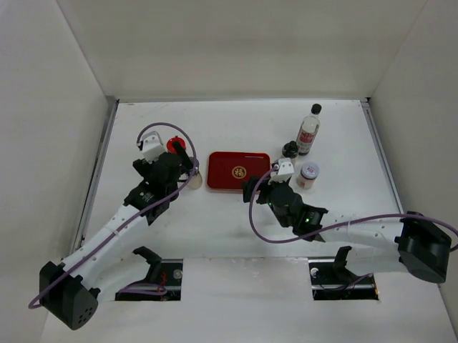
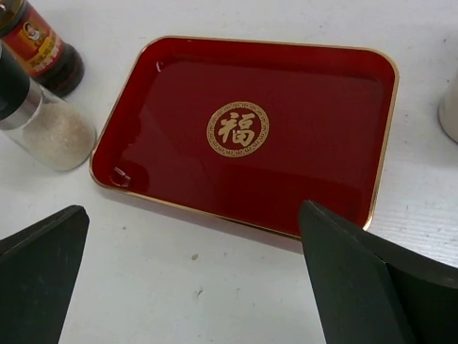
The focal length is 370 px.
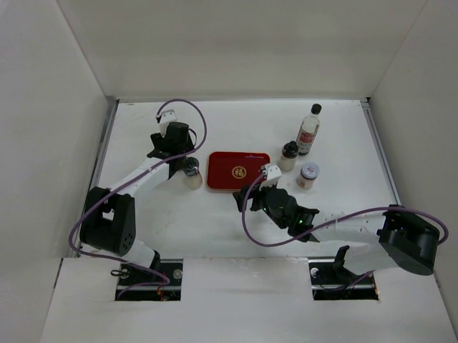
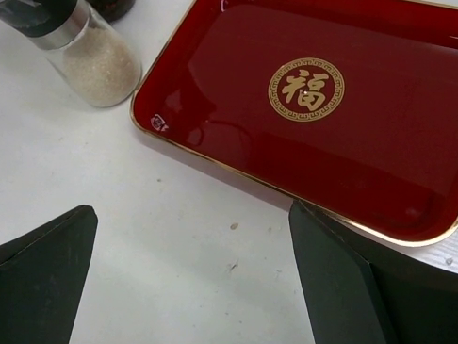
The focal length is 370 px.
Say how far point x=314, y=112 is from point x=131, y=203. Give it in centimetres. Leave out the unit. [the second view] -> 17.6
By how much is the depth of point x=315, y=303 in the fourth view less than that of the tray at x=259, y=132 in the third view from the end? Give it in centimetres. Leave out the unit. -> 20.1
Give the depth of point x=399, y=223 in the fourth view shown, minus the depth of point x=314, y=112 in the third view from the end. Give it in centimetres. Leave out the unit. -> -8.1
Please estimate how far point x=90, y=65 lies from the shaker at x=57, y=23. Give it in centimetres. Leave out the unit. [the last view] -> 4.8
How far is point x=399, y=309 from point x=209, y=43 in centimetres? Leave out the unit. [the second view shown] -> 32.0
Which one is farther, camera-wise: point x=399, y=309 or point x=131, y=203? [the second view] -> point x=131, y=203
